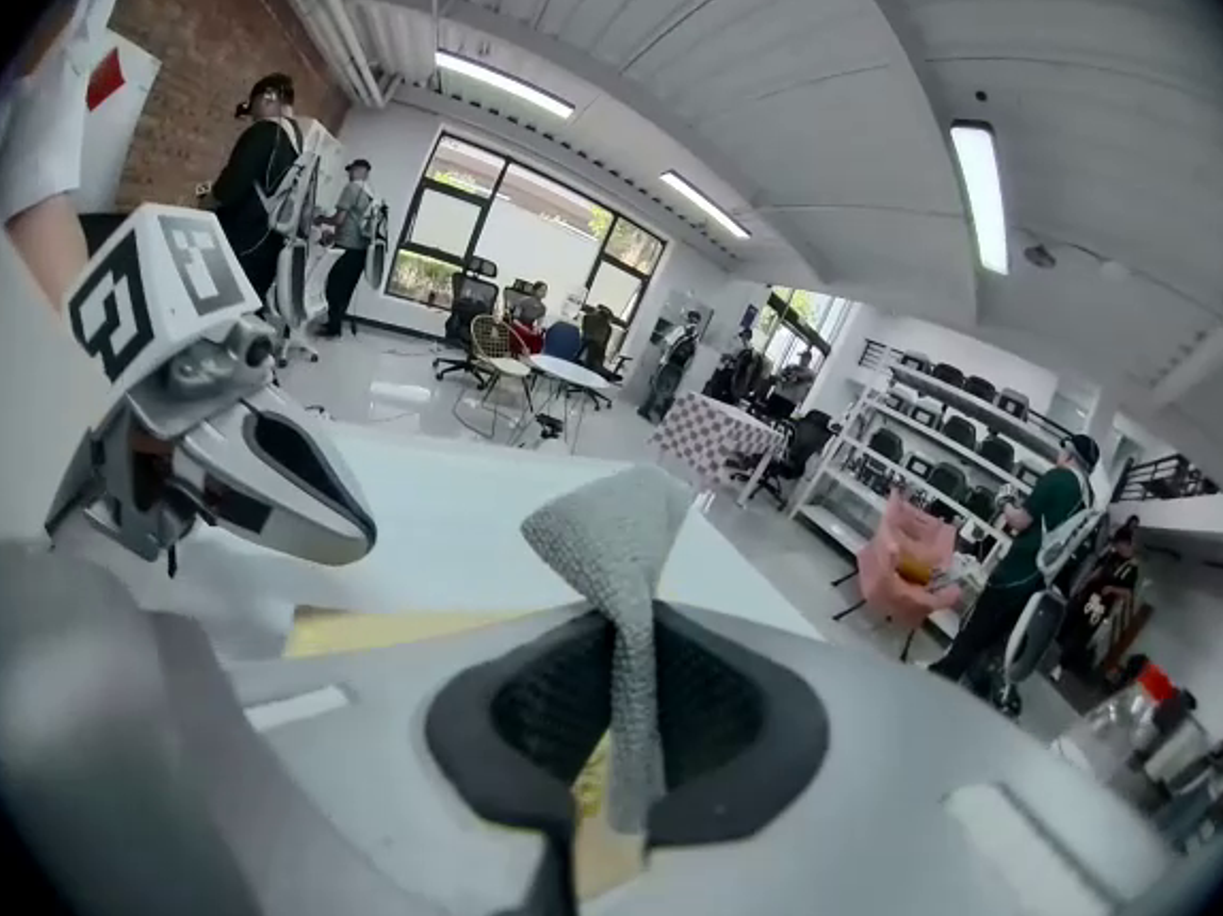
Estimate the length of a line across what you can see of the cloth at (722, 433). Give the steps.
Actual span ≈ 56.2 cm
Endpoints: (697, 473), (737, 410)
Span in the image = √((737 - 697)² + (473 - 410)²) = 75 px
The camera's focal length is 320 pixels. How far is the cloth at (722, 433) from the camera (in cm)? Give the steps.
Depth = focal length × actual span / span in the image = 320 × 56.2 / 75 = 239.8 cm
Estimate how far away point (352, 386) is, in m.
2.015
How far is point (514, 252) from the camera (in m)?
3.891
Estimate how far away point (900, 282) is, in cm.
285.8
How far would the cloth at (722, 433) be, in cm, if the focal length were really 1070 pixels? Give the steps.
Depth = focal length × actual span / span in the image = 1070 × 56.2 / 75 = 801.8 cm
